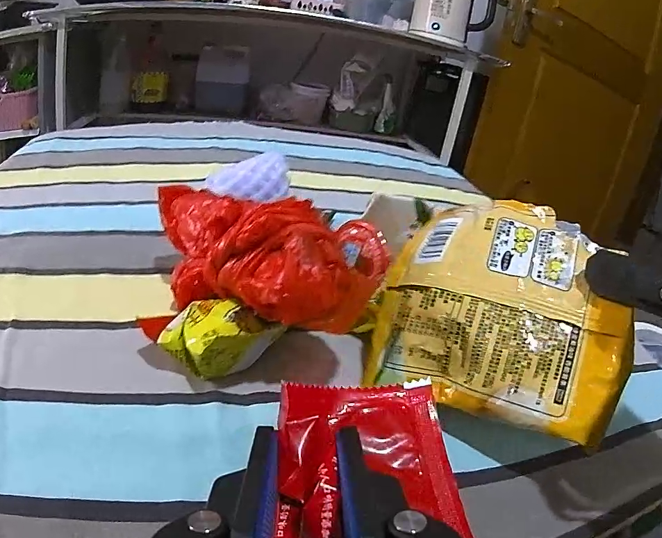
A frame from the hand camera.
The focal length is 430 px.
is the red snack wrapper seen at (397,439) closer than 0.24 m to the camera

yes

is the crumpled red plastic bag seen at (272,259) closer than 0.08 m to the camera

no

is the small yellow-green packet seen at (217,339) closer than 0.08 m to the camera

no

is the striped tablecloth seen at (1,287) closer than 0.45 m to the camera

yes

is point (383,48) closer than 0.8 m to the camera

no

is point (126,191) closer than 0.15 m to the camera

no

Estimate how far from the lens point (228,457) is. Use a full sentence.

In this image, the depth of point (228,457) is roughly 0.144 m.

